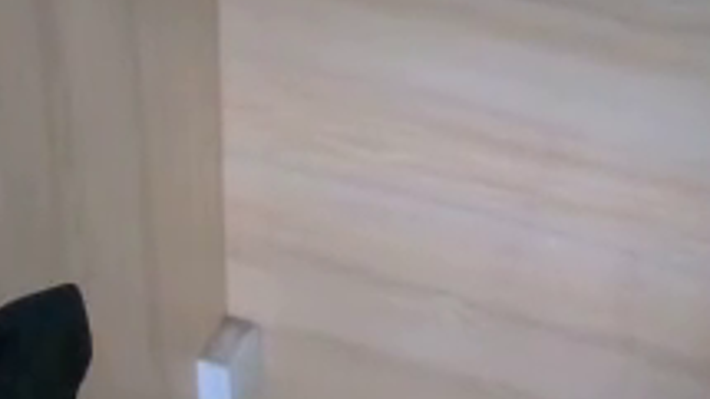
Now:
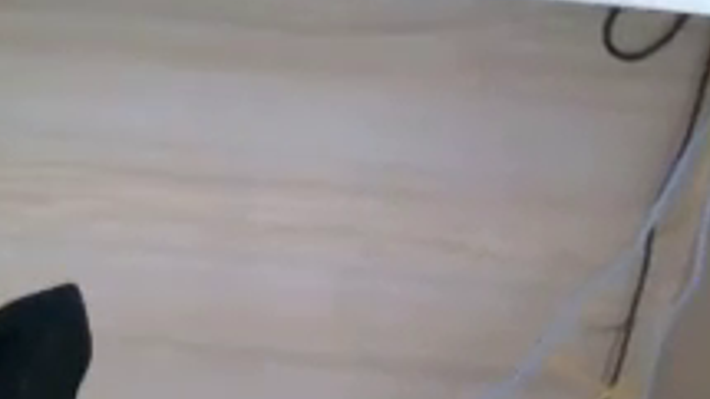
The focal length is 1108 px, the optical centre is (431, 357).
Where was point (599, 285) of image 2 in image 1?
out of view
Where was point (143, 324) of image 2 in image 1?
[438, 277]
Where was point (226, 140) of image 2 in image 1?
[552, 115]
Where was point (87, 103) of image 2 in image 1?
[438, 65]
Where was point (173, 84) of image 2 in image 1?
[517, 57]
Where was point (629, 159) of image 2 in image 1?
out of view
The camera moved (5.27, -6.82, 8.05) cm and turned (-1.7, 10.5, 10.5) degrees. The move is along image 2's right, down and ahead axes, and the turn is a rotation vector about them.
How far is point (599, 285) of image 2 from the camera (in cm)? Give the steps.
Same point in image 1: out of view, so can't triangulate
Depth by eye ~ 99.8 cm
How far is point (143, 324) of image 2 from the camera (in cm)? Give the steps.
Same point in image 1: (438, 277)
Lens distortion: small
Without the rotation = (438, 277) rotated by (1.7, -10.5, -10.5) degrees = (216, 261)
Parallax in x = 216 - 143 = 73 px
Pixels from centre = 216 - 431 = -215 px
Depth = (focal length * move right - pixels from centre * move ahead) / parallax = (1108 * 5.27 - (-215) * 8.05) / 73 = (5839.16 - (-1730.75)) / 73 = 7569.91 / 73 = 103.7 cm
